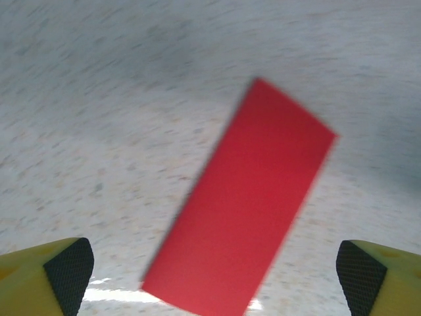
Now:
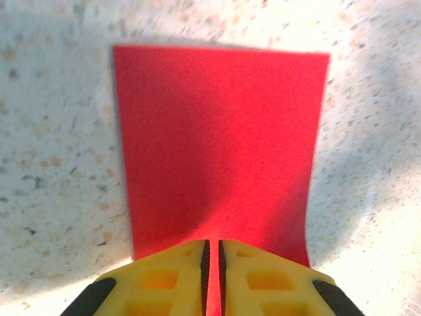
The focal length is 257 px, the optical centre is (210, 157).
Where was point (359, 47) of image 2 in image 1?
[373, 168]
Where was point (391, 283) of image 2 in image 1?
out of view
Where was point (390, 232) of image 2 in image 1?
out of view
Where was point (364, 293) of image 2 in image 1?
out of view
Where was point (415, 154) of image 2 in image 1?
out of view
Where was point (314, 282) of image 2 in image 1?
on the gripper
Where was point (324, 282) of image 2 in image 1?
on the gripper
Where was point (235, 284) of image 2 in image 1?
on the gripper
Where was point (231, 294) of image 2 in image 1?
on the gripper
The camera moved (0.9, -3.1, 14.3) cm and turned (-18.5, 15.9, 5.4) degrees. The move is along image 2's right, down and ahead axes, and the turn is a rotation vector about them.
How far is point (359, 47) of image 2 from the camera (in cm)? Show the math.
Match in image 1: (373, 168)
Lens distortion: small
Without the rotation = (373, 168) rotated by (18.5, -15.9, -5.4) degrees = (287, 75)
Shift in x = 287 - 359 = -72 px
Pixels from centre = 287 - 210 = 77 px
Depth = (focal length * move right - pixels from centre * move ahead) / shift = (257 * 0.9 - 77 * 14.3) / (-72) = (231.3 - 1101.1) / (-72) = -869.8 / (-72) = 12.1 cm
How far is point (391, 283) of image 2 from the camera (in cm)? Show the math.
Match in image 1: out of view, so can't triangulate
Depth ~ 26.4 cm
